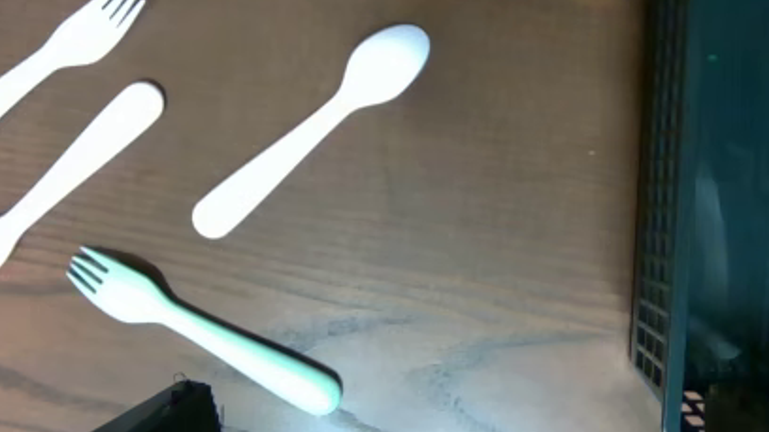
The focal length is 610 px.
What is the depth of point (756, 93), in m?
0.341
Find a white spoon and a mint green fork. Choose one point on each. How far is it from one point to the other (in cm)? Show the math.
White spoon: pixel (387, 59), depth ≈ 32.7 cm
Mint green fork: pixel (123, 293), depth ≈ 31.6 cm
Gap in the image plane ≈ 18.4 cm
Depth gap = 32.7 − 31.6 = 1.1 cm
Straight-line distance = √(gap in the image plane² + depth gap²) = √(18.4² + 1.1²) = 18.4 cm
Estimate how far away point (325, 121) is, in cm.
33.0
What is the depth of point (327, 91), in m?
0.331
